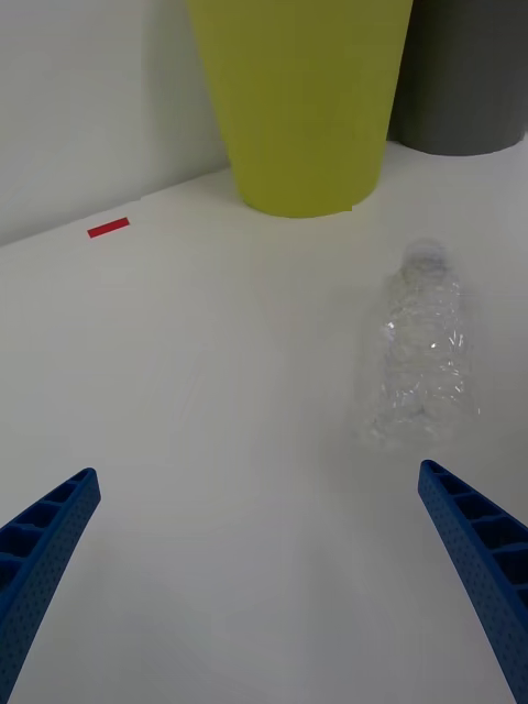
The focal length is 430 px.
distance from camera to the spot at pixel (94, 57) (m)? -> 0.408
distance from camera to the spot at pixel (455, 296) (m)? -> 0.332
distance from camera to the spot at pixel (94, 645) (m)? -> 0.215
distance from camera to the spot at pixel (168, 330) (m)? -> 0.359
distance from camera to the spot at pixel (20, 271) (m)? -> 0.441
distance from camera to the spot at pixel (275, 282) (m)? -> 0.384
